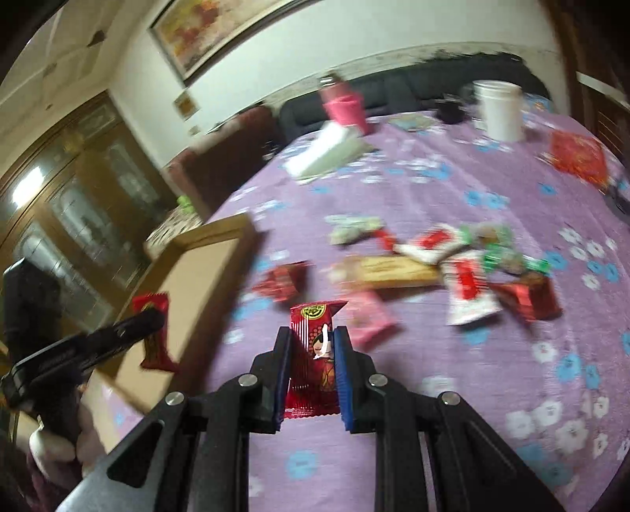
(1) What's the range from the camera to the spot at pixel <127, 237> (centimeters)? Reply in plain English.
Solution: The distance between the lens and the spot at pixel <127, 237> is 242.6 centimetres.
(2) What's the range from the camera to the spot at pixel <480, 178> (centimeters)? Reply in plain English.
Solution: The distance between the lens and the spot at pixel <480, 178> is 24.2 centimetres.
(3) What's the range from the camera to the spot at pixel <419, 119> (centimeters)? Reply in plain English.
Solution: The distance between the lens and the spot at pixel <419, 119> is 44.8 centimetres.
(4) What's the range from the camera to the spot at pixel <469, 104> (centimeters)? Reply in plain English.
Solution: The distance between the lens and the spot at pixel <469, 104> is 37.0 centimetres.
(5) What's the range from the camera to the spot at pixel <393, 98> (centimeters)? Reply in plain English.
Solution: The distance between the lens and the spot at pixel <393, 98> is 107.8 centimetres.
(6) What's the range from the camera to the spot at pixel <358, 86> (centimeters)? Reply in plain English.
Solution: The distance between the lens and the spot at pixel <358, 86> is 116.0 centimetres.
(7) How far apart, point to point, are the spot at pixel <469, 104> and the spot at pixel <480, 178> (centimeters)? Reply in plain English.
Solution: Between the spot at pixel <469, 104> and the spot at pixel <480, 178>, the distance is 33.1 centimetres.
